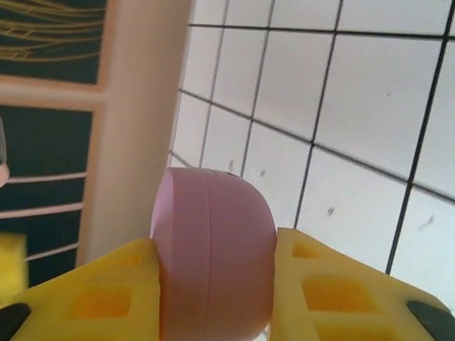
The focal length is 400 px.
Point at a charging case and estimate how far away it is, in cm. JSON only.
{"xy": [211, 254], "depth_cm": 8.0}
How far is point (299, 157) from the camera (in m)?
0.38
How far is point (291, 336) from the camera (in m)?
0.06
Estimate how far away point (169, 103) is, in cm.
67.3
